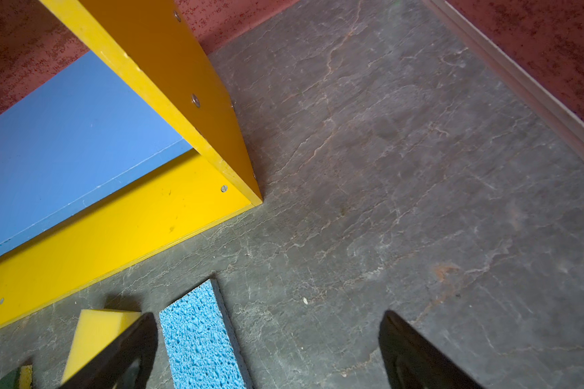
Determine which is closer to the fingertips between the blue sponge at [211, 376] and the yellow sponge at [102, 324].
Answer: The blue sponge.
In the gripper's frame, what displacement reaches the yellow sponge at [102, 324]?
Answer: Left by 0.197 metres, down by 0.163 metres, forward by 0.119 metres.
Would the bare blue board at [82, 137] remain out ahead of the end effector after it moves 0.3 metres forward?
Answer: No.
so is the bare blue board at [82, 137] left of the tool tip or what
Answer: Yes.
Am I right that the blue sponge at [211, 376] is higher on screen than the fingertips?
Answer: No.
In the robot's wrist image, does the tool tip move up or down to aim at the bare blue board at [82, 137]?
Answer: Up.
